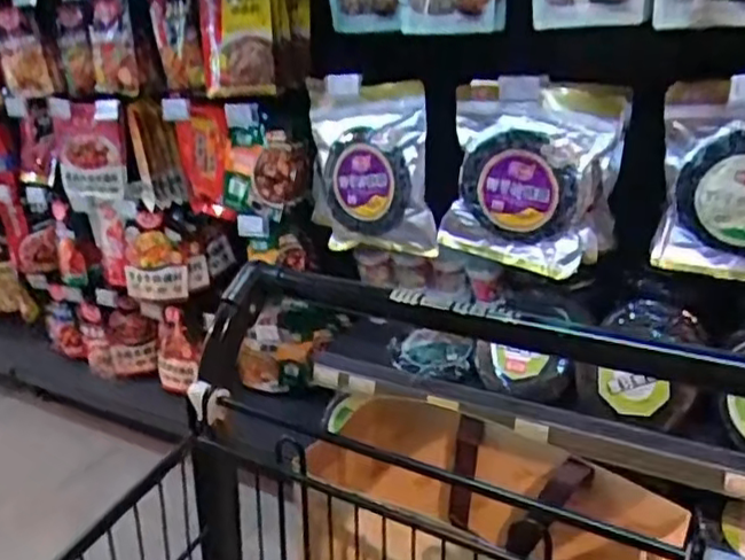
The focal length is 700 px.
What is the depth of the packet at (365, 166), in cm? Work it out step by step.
Edges: (350, 74), (350, 249)
Physical size ~ 37.3 cm
Apparent size = 249 - 74 = 175 px
Distance = focal length * physical size / apparent size = 700 * 37.3 / 175 = 149.2 cm
